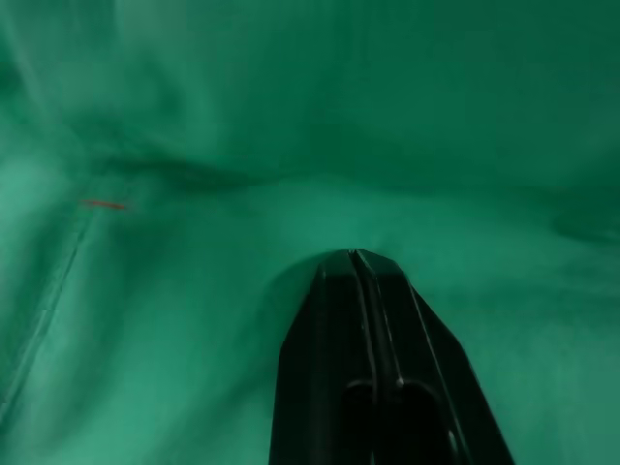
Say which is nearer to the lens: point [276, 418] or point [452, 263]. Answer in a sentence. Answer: In the comparison between point [276, 418] and point [452, 263], the closer to the camera is point [276, 418].
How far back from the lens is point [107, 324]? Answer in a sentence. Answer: Point [107, 324] sits 8.4 centimetres from the camera.
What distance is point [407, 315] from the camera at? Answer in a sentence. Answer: The distance from the camera to point [407, 315] is 6.7 centimetres.
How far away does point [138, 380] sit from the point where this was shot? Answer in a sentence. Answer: The distance between the lens and point [138, 380] is 8.1 centimetres.
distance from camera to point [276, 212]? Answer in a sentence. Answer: The camera sees point [276, 212] at a depth of 10.0 centimetres.
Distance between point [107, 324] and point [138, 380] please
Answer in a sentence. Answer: The segment joining point [107, 324] and point [138, 380] has a length of 1.4 centimetres.
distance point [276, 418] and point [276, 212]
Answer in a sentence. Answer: The segment joining point [276, 418] and point [276, 212] has a length of 5.3 centimetres.
